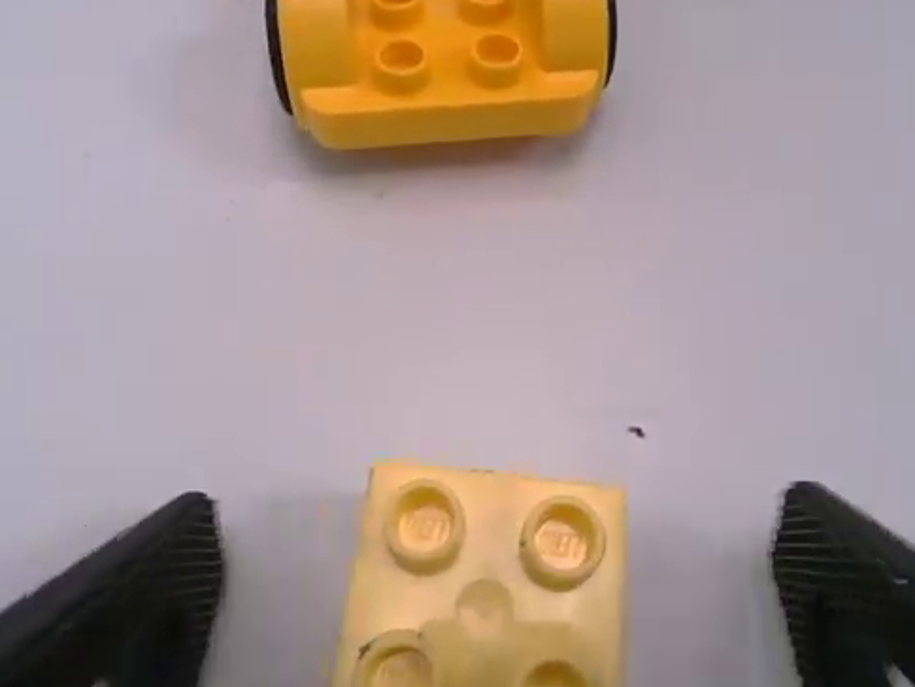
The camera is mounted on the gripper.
Input: How far away from the fingertips is the pale yellow block at pixel (483, 616) (cm)?
Output: 1.5 centimetres.
